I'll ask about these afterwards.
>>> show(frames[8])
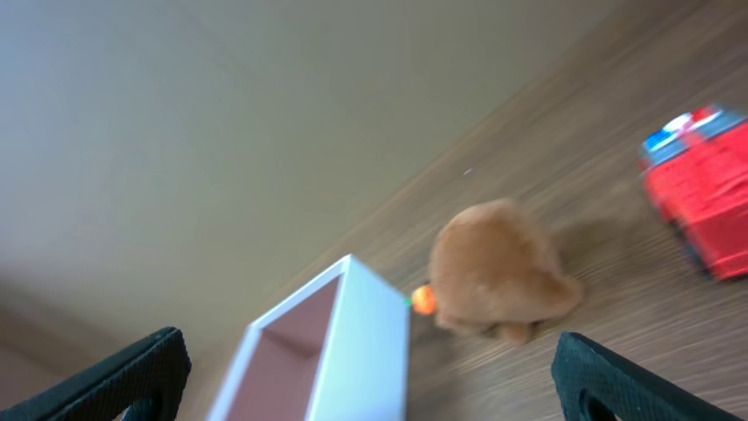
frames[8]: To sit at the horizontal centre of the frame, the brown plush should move left.
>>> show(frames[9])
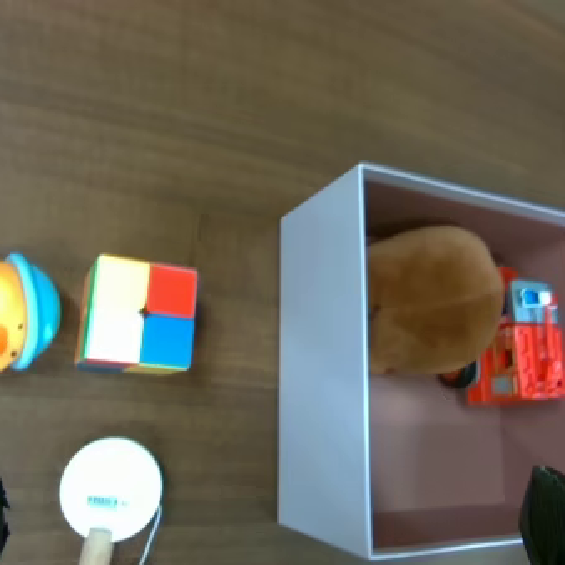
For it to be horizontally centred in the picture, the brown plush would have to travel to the left.
